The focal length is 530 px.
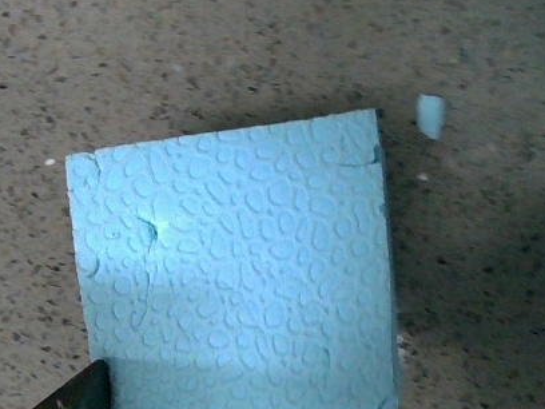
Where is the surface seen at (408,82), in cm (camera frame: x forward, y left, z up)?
(14.9, -3.7, 3.3)

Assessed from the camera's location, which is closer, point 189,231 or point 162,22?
point 189,231

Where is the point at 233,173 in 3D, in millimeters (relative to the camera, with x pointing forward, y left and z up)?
(95, 7, 5)

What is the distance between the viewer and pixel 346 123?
0.303ft

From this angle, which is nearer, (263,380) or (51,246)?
(263,380)

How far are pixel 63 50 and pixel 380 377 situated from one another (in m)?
0.129

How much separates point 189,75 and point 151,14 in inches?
0.80

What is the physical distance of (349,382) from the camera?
0.297ft

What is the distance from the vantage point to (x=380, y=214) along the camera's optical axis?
9.0cm

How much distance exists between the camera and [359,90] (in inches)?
5.92

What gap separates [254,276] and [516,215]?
0.089 metres

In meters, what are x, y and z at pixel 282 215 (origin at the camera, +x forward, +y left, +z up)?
(0.093, -0.002, -0.002)

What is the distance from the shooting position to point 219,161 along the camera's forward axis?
0.096 m

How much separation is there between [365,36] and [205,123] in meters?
0.050

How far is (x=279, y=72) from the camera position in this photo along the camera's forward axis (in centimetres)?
15.3

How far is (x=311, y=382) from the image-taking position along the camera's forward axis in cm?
9.1

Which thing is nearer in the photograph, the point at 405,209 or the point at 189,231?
the point at 189,231

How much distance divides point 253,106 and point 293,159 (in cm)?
6.4

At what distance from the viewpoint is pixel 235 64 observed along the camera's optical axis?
6.06 inches

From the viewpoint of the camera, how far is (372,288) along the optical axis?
90 millimetres
